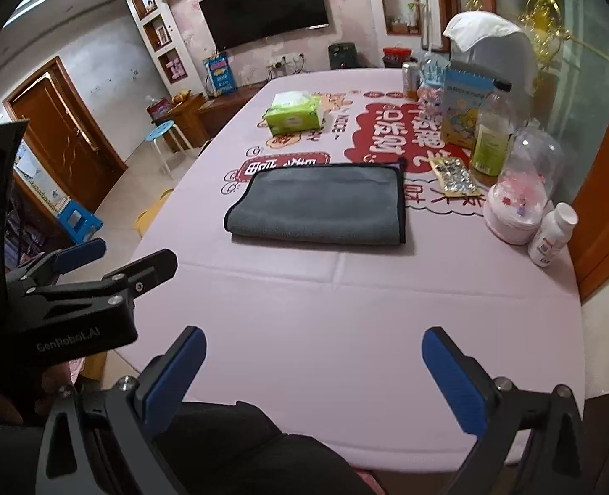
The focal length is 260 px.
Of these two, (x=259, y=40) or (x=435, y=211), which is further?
(x=259, y=40)

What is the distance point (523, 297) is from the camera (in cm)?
26.3

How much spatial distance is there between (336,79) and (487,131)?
69.8 centimetres

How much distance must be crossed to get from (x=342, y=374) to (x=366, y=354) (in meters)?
0.04

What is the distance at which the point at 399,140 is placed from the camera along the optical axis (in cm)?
51.3

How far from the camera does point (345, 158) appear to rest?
51.0cm

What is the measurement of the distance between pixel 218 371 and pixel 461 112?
24.94 inches

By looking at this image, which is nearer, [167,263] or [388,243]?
[167,263]

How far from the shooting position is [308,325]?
12.92 inches

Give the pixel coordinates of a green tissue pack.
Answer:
[294, 115]

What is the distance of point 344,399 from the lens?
0.26 metres

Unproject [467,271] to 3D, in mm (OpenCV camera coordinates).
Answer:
(231, 33, 312)

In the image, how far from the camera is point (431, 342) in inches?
3.80

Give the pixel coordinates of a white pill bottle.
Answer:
[552, 235]

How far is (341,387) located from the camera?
0.27 m

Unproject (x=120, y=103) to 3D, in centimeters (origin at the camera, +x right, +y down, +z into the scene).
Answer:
(-264.0, -205.1, 252.3)

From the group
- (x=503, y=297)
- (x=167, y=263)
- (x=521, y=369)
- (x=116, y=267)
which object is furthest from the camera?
(x=116, y=267)

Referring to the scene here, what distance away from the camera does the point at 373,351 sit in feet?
0.94

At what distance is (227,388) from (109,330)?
27.1 centimetres
